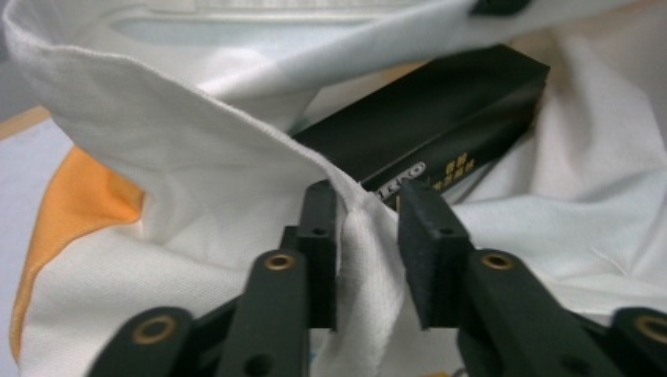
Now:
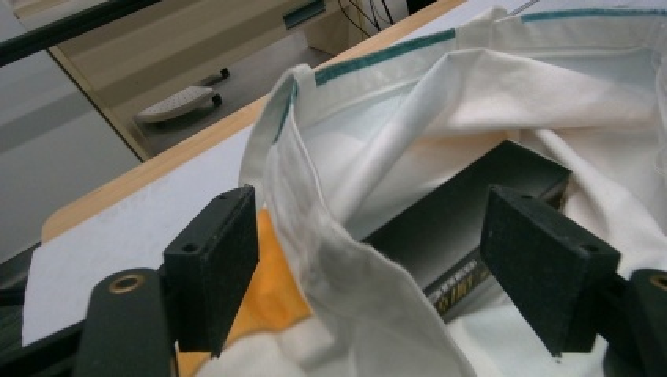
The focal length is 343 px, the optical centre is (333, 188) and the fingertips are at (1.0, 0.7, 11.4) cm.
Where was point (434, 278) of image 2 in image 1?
[373, 175]
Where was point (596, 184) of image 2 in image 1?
[595, 87]
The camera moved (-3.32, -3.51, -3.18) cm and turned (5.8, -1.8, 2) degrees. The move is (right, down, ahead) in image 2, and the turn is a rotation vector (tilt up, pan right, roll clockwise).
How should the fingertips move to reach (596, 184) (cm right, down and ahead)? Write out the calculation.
Match in image 1: (595, 87)
Lens distortion: small
With the camera's turn undone = (595, 87) rotated by (-5.8, 1.8, -2) degrees = (602, 113)
Shift in y = 113 - 184 = -71 px
Pixels from centre = 113 - 188 = -75 px
Depth = (focal length * move down - pixels from centre * move ahead) / shift = (343 * (-3.51) - (-75) * (-3.18)) / (-71) = (-1203.93 - 238.5) / (-71) = -1442.43 / (-71) = 20.3 cm
Right of the camera ~ 15.8 cm
Down from the camera ~ -0.2 cm
From the fingertips = (right, down, depth) - fingertips = (15.8, -0.2, 20.3) - (1.0, 0.7, 11.4) = (14.8, -0.9, 8.9) cm
If I closed now, would that point be between the fingertips? no
